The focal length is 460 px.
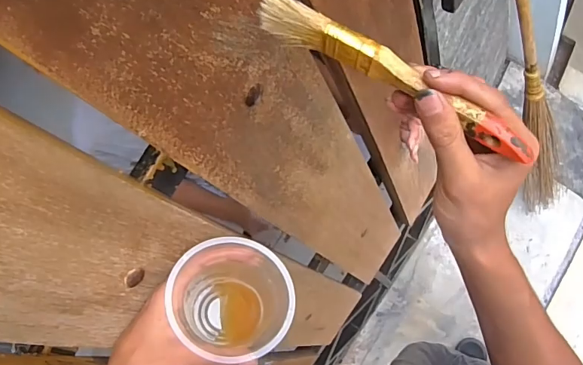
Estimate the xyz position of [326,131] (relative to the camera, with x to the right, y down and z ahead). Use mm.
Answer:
(36, -53, 484)

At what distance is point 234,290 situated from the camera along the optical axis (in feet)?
1.314

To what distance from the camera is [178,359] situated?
32.5cm

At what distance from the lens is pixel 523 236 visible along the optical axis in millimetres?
1334

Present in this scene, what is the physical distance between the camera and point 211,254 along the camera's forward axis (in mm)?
345

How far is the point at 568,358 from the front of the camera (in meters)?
0.323

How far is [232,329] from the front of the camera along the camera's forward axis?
0.392 metres

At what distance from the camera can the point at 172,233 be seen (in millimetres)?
351

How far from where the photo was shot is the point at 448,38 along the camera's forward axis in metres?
0.832

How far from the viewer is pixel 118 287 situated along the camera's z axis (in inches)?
12.88
